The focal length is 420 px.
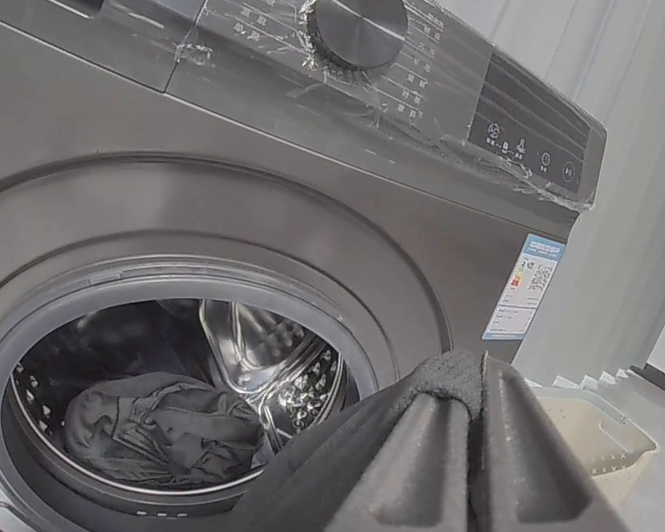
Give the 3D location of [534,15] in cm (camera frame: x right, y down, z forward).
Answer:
(48.9, -62.3, 82.9)

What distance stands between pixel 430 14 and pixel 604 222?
140.2cm

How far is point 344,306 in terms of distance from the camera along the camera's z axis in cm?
32.1

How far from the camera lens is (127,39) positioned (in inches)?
7.39

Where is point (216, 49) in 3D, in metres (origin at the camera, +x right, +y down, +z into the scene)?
(-0.065, -0.107, 0.201)

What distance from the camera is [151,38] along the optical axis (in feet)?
0.62

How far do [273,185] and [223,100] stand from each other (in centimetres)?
6.0

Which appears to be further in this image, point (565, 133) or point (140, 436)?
point (140, 436)

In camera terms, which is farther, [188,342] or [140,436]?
[188,342]

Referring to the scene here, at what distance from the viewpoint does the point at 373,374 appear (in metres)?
0.35

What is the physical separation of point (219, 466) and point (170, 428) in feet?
0.22

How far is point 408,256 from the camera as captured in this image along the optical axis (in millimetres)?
312

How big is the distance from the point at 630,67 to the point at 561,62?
1.277 ft

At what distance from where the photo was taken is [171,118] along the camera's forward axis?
0.704 feet

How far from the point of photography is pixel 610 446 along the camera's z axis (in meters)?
0.83

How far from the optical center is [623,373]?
77.59 inches

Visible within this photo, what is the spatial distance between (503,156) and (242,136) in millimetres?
188

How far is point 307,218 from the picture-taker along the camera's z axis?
276mm

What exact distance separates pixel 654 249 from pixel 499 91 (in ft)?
6.11

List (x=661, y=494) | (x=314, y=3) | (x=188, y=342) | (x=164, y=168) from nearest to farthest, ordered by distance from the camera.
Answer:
(x=314, y=3) → (x=164, y=168) → (x=188, y=342) → (x=661, y=494)

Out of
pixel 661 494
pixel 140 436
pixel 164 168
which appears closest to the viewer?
pixel 164 168

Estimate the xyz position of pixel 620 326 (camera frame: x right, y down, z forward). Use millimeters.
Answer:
(1318, 363, 1703)
